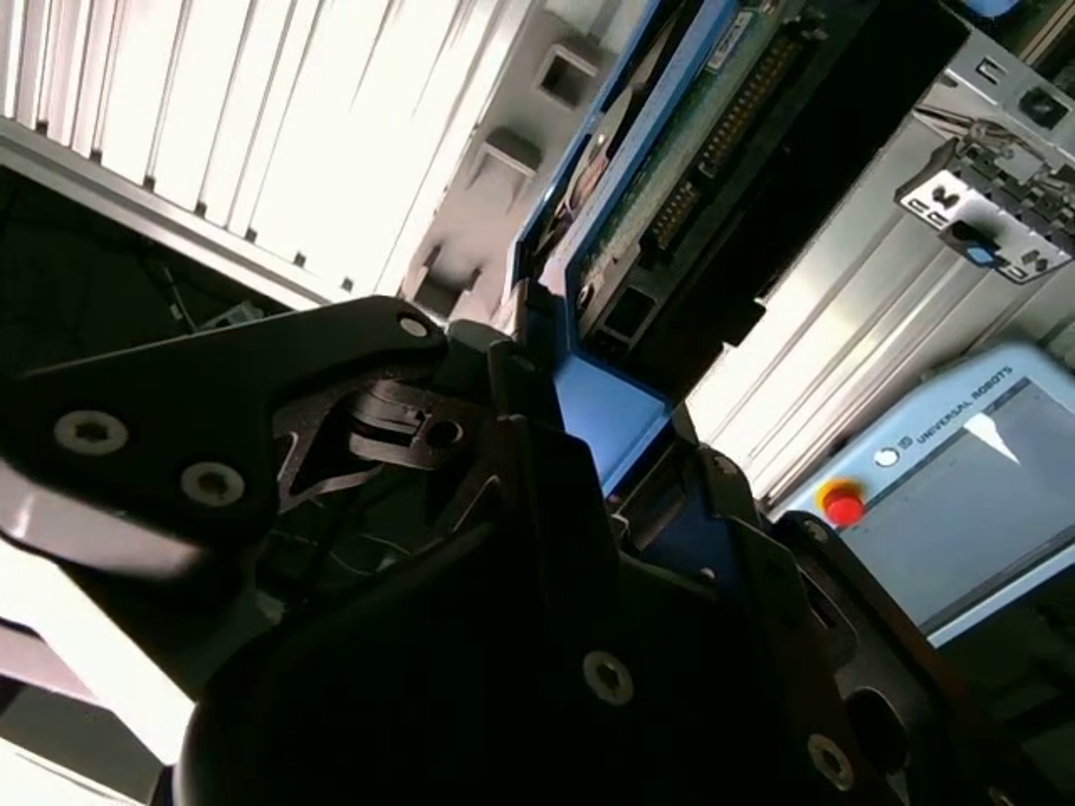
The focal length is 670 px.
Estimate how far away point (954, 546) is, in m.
0.558
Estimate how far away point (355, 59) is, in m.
0.433
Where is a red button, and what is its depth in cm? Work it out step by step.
Position in the image: (845, 507)
Endpoints: (834, 488), (853, 525)
Apparent span = sqrt((853 - 834)^2 + (525 - 488)^2) = 42 px
Physical span ≈ 3.1 cm
Depth = focal length * physical span / apparent span = 670 * 3.1 / 42 = 49.5 cm
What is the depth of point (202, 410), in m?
0.075
